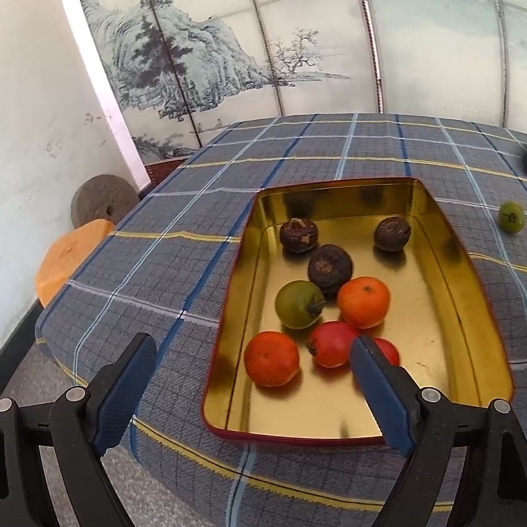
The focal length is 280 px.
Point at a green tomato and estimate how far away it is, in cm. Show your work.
Position in the image: (300, 301)
Edges: (277, 315), (321, 293)
Size in pixels = √((321 − 277)² + (315 − 293)²) = 49 px
Actual size ≈ 3.6 cm
Depth = focal length × actual size / size in pixels = 280 × 3.6 / 49 = 20.6 cm
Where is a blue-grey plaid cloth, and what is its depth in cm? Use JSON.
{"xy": [158, 276], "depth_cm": 29.9}
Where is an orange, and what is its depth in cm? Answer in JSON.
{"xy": [363, 299], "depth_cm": 18.1}
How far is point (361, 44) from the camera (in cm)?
68.7
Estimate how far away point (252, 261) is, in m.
0.252
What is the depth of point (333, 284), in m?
0.216
